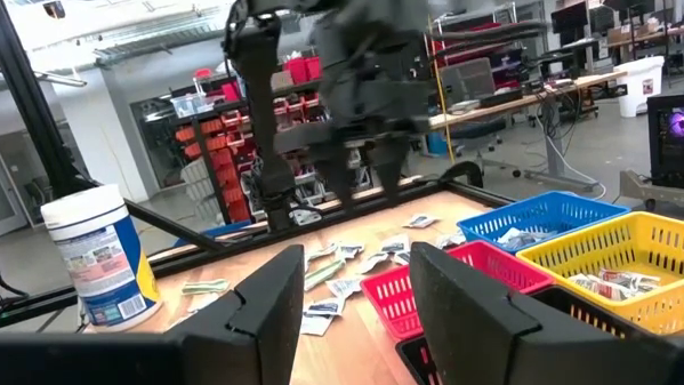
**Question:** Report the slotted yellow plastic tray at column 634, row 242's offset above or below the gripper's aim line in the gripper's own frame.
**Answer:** The gripper's vertical error to the slotted yellow plastic tray at column 634, row 242, expressed in its own frame, is 0.130 metres down.

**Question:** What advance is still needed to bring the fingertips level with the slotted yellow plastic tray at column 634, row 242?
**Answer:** Along the gripper's pointing direction, the slotted yellow plastic tray lies ahead of the fingertips by 0.252 metres.

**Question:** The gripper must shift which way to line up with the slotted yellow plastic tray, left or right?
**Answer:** Aligning the TCP with the slotted yellow plastic tray requires a shift to the right.

